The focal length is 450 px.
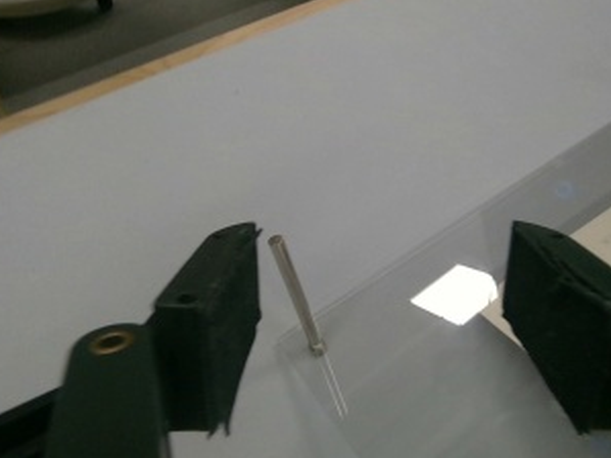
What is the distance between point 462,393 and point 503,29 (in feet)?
1.000

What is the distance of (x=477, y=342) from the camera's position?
20.6 cm

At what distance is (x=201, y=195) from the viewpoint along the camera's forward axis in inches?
10.74

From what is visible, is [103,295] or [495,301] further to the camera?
[103,295]

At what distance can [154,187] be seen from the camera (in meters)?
0.280

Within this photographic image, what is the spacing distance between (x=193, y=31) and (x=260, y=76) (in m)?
1.293

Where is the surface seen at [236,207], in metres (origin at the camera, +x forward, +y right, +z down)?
(0.266, -0.041, -0.013)

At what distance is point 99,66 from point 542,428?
152.5 cm

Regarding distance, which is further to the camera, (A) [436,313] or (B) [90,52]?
(B) [90,52]

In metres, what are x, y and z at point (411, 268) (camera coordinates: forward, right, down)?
(0.232, 0.057, 0.021)

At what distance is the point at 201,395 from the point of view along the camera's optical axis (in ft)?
0.239

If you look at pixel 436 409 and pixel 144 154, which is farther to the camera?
pixel 144 154

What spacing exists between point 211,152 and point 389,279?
0.144 m

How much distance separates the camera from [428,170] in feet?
0.891

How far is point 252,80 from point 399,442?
0.263 meters

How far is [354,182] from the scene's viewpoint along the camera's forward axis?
270 millimetres

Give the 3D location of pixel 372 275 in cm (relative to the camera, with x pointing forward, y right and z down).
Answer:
(23.2, 3.6, 2.4)

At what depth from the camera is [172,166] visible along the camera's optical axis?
289 millimetres

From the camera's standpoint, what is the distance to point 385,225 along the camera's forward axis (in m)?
0.250

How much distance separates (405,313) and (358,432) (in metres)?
0.060

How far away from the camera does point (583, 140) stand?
0.910ft

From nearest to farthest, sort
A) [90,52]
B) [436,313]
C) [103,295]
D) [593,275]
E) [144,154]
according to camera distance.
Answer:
[593,275] < [436,313] < [103,295] < [144,154] < [90,52]

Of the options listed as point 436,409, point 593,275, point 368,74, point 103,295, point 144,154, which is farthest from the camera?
point 368,74
